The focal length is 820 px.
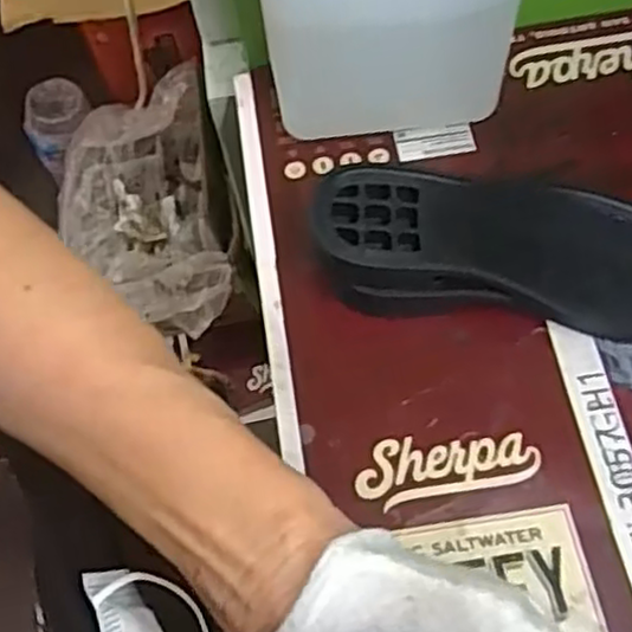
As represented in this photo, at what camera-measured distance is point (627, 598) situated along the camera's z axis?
373mm

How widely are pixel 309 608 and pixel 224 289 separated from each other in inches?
34.38

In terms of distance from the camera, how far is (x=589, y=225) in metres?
0.433

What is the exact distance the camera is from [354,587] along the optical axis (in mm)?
221

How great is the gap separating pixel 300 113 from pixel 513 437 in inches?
8.41

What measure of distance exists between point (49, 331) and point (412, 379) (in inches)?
7.98

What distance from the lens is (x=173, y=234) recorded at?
1.210 m

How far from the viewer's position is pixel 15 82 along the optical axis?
129.6 cm

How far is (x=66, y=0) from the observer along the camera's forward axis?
1.108m

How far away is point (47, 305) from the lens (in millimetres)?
284

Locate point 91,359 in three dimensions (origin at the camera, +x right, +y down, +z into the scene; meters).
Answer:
(-0.076, 0.015, 0.276)

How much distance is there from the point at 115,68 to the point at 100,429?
113.1cm

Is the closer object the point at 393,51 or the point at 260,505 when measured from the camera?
the point at 260,505

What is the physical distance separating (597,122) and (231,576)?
36.9cm

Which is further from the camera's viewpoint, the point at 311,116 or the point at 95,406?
the point at 311,116

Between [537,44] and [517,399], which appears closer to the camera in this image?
[517,399]

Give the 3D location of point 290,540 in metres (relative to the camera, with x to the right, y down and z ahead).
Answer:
(-0.008, 0.066, 0.244)

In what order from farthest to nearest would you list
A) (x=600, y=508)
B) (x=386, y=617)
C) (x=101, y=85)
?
1. (x=101, y=85)
2. (x=600, y=508)
3. (x=386, y=617)

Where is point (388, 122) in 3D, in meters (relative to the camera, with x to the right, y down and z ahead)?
(0.043, -0.114, 0.476)

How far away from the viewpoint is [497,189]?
436 mm

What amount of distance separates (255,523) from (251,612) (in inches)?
1.00

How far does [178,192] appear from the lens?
122.3cm

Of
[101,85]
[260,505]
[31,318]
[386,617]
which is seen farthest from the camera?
[101,85]
